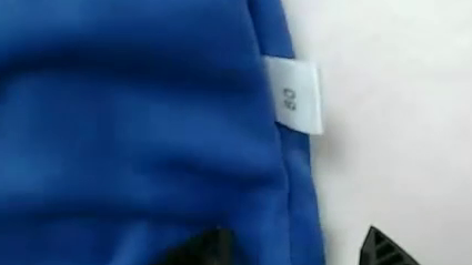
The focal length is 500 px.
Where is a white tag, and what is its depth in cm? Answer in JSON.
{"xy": [295, 99], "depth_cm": 12.1}
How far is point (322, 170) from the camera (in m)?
0.13
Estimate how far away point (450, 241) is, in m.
0.14
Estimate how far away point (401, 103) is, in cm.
12.3
